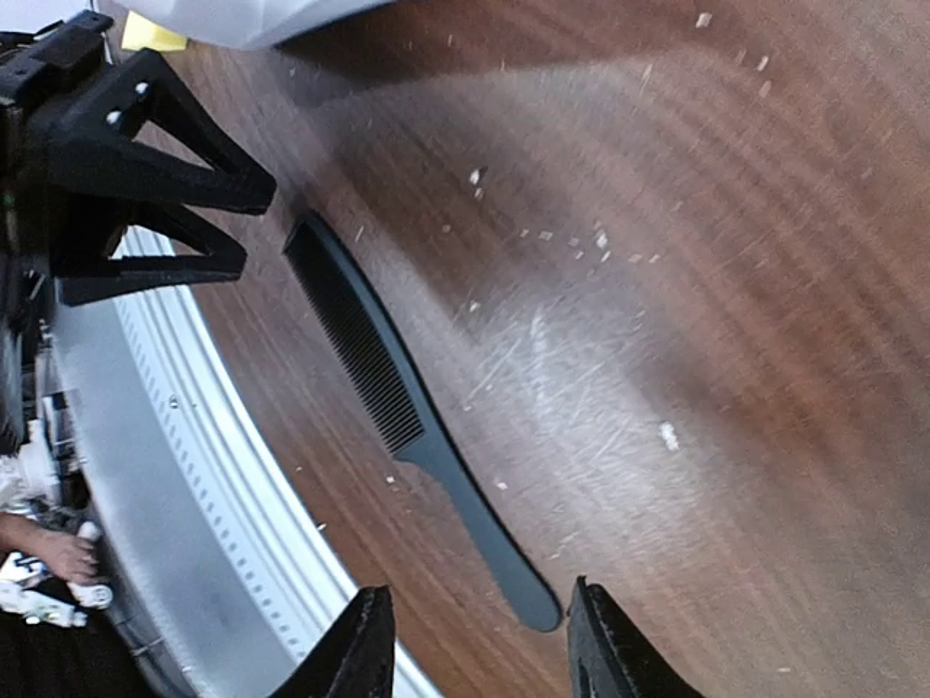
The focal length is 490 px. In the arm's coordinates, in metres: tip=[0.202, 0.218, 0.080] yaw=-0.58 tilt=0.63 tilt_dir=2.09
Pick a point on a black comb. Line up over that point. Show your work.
Black comb: at (366, 341)
Spot straight below the gripper: (602, 484)
Offset right in the image ≈ -0.098 m
Offset up in the image ≈ 0.042 m
Image right, in the arm's axes = (cos(yaw), sin(yaw)) = (cos(-0.58), sin(-0.58)) = (0.836, -0.548)
Image up, in the arm's axes = (-sin(yaw), cos(yaw)) = (0.548, 0.836)
Move = offset right × image right + offset up × image up = -0.098 × (0.836, -0.548) + 0.042 × (0.548, 0.836) = (-0.059, 0.089) m
New position = tip + move = (0.202, 0.218) + (-0.059, 0.089) = (0.143, 0.307) m
Length of the move = √((-0.059)² + 0.089²) = 0.107 m
Lined up to begin with (within 0.02 m)? 0.107 ≥ 0.02, so no
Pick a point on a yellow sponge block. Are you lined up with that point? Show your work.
Yellow sponge block: at (140, 35)
Spot straight below the gripper: (602, 484)
Offset right in the image ≈ -0.300 m
Offset up in the image ≈ 0.255 m
Image right, in the arm's axes = (cos(yaw), sin(yaw)) = (cos(-0.58), sin(-0.58)) = (0.836, -0.548)
Image up, in the arm's axes = (-sin(yaw), cos(yaw)) = (0.548, 0.836)
Move = offset right × image right + offset up × image up = -0.300 × (0.836, -0.548) + 0.255 × (0.548, 0.836) = (-0.111, 0.378) m
New position = tip + move = (0.202, 0.218) + (-0.111, 0.378) = (0.091, 0.596) m
Length of the move = √((-0.111)² + 0.378²) = 0.394 m
Lined up (within 0.02 m)? 0.394 ≥ 0.02, so no
